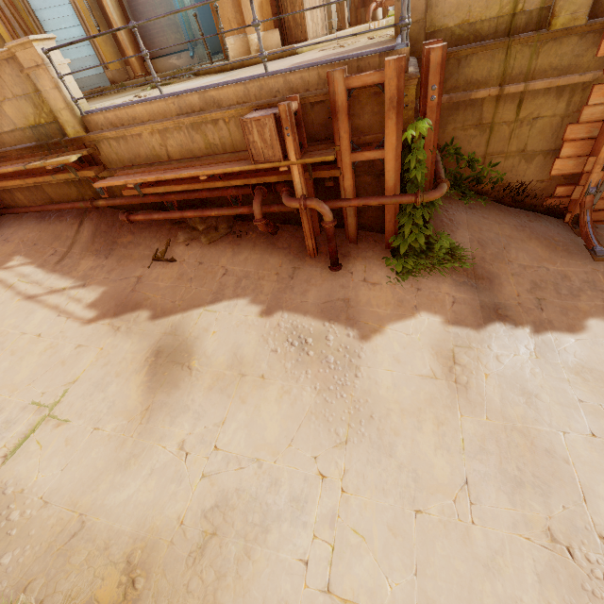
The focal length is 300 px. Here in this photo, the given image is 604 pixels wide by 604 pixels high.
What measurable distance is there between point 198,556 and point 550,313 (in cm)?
589

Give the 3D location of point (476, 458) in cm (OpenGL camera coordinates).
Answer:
(209, -187, -362)

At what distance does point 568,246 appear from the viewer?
5.82 m

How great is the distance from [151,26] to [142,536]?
14.8 meters

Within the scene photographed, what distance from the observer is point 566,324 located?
4719 mm

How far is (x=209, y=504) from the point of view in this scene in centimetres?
345

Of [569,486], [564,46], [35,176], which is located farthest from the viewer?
[35,176]

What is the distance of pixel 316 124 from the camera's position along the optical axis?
4.91 m

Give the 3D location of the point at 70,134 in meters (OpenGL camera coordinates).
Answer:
(-4.67, 3.38, -6.09)

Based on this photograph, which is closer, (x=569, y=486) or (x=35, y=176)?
(x=569, y=486)

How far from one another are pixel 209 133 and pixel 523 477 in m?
6.81

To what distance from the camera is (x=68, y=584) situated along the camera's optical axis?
2.94 meters

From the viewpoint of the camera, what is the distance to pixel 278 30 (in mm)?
8305

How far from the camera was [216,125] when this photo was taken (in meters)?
5.30

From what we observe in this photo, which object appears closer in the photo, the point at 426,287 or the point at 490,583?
the point at 490,583

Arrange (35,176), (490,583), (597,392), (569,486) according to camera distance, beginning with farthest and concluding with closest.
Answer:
(35,176) → (597,392) → (569,486) → (490,583)

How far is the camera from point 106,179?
5957mm

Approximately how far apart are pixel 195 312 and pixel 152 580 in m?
3.57

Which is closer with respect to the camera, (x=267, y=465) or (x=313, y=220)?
(x=267, y=465)

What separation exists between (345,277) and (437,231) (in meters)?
2.16

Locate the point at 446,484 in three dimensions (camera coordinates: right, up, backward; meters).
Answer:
(1.67, -2.10, -3.47)

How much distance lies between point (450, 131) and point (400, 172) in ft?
6.95

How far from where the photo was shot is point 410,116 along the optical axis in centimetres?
454
